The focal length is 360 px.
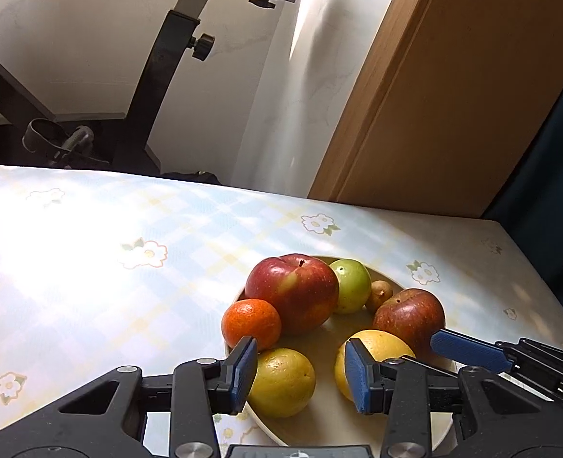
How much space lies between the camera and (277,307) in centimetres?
24.1

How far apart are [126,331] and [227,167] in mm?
902

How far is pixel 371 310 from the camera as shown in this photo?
0.312 metres

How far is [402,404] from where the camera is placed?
7.4cm

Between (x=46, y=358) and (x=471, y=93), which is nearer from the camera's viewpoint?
(x=46, y=358)

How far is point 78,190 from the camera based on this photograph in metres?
0.342

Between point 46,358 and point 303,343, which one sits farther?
point 303,343

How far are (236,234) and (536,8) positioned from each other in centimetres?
48.8

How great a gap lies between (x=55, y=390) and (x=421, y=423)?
0.757ft

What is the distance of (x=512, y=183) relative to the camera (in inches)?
21.58

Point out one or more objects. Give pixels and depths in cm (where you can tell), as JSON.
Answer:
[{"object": "flowered table", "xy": [42, 242], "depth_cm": 27.6}, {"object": "small brown fruit", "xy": [379, 295], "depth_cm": 30.6}, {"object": "beige plate", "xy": [440, 431]}]

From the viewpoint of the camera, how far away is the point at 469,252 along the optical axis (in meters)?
0.468

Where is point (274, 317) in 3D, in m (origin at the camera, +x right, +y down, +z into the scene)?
(-0.005, 0.055, 0.224)

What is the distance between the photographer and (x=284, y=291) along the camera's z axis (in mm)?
241

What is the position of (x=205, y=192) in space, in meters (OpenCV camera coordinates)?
(-0.085, -0.042, 0.401)

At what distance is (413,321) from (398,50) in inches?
11.75

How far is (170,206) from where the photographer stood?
1.192ft

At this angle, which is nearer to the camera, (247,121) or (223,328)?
(223,328)
